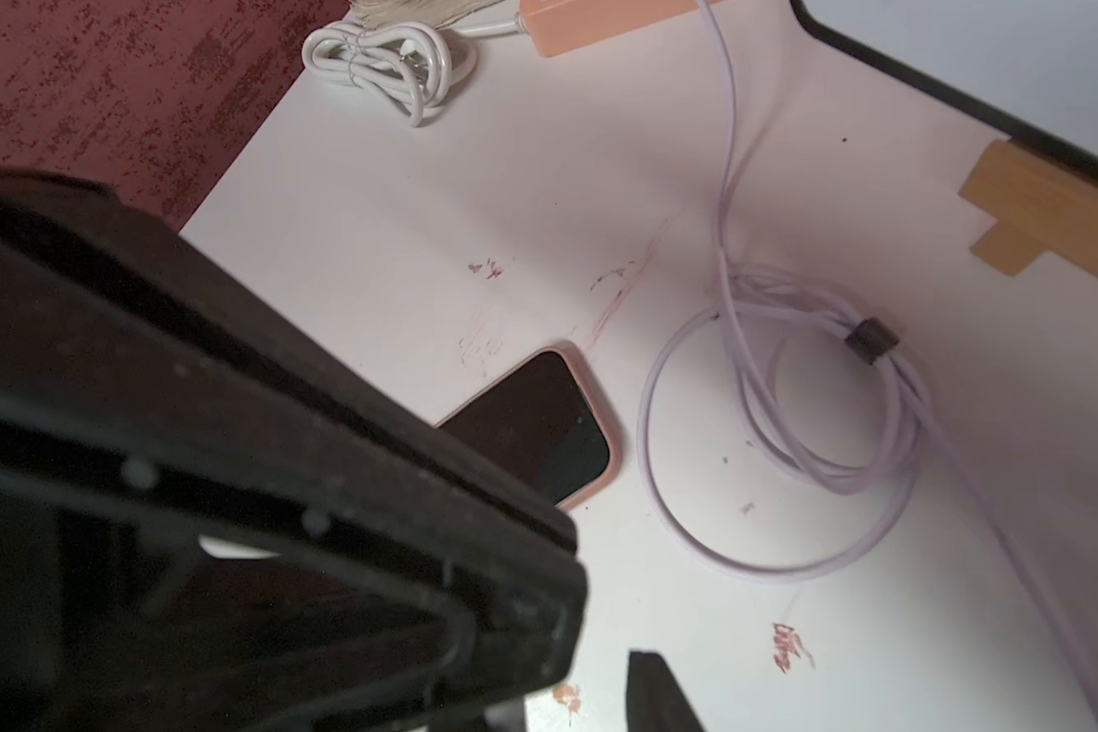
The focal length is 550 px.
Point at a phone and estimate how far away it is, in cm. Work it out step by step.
Location: (535, 421)
Edge pixels: (499, 378), (584, 499)
Size in pixels = sqrt((584 - 499)^2 + (499 - 378)^2) = 148 px
Real size: about 7.4 cm
Depth = focal length * real size / size in pixels = 550 * 7.4 / 148 = 27.5 cm
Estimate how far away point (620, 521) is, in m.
0.252
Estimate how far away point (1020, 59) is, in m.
0.178
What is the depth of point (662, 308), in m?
0.279
